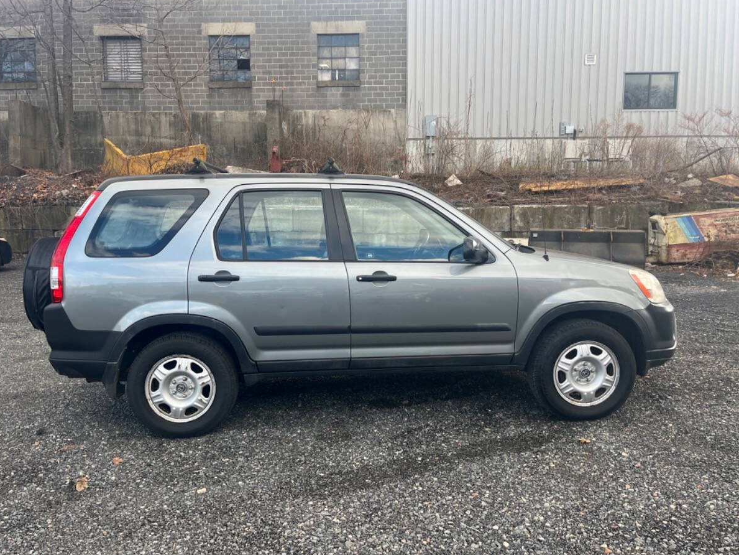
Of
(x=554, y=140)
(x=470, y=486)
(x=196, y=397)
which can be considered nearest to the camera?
(x=470, y=486)

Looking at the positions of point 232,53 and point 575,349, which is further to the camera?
point 232,53

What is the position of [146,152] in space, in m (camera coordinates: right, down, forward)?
(-6.73, -3.77, 17.99)

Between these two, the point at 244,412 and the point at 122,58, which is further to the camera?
the point at 122,58

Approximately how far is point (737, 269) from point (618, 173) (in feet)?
15.3

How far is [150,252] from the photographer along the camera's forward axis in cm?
407

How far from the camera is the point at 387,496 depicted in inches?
133

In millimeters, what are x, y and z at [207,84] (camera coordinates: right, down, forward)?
(-5109, -6077, 18728)

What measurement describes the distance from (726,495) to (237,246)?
3323 mm

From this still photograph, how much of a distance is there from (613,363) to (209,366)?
285 cm

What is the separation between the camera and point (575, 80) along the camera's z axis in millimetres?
18472

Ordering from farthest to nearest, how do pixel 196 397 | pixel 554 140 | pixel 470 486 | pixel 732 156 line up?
pixel 554 140
pixel 732 156
pixel 196 397
pixel 470 486

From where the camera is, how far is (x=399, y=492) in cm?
341

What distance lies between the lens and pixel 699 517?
3.13 metres

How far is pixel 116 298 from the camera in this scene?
3962 mm

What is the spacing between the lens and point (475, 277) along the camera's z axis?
167 inches

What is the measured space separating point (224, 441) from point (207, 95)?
16.7 m

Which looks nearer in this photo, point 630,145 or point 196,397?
point 196,397

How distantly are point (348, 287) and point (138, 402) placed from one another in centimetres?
162

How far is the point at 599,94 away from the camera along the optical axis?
18.5 meters

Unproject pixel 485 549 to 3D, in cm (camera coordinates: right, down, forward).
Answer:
(56, 130, 288)

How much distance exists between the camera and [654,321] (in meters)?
4.36

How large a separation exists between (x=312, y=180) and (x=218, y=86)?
624 inches
